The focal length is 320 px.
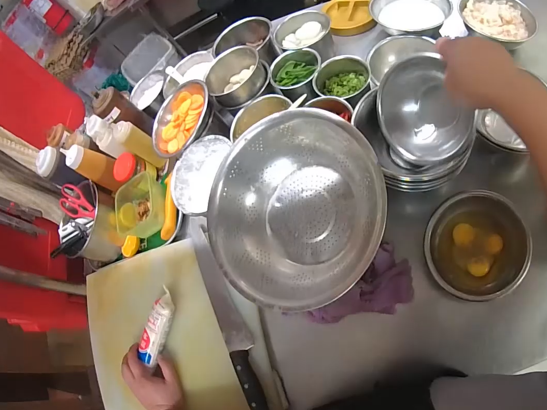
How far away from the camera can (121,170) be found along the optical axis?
63.7 centimetres

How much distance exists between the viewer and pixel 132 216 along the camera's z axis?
65.0 centimetres

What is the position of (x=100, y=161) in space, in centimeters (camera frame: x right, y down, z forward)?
(-39.1, -9.4, 63.2)

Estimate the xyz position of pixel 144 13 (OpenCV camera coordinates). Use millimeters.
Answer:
(-746, -989, 1371)

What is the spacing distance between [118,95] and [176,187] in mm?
254

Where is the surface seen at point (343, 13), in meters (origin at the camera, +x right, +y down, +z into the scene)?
(0.142, -0.454, 0.645)

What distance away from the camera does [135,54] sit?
1587mm

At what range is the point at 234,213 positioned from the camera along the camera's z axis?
0.49 m

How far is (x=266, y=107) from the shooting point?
543mm

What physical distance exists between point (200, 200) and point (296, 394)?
0.38 m

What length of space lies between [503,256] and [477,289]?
0.06m

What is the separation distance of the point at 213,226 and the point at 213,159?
172 mm

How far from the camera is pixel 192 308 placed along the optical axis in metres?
0.53

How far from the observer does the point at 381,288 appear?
0.43 metres

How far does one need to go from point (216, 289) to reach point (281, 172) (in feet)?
0.73

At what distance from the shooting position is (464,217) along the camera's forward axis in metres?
0.41

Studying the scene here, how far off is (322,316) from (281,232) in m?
0.14

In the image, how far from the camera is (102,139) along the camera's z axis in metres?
0.60
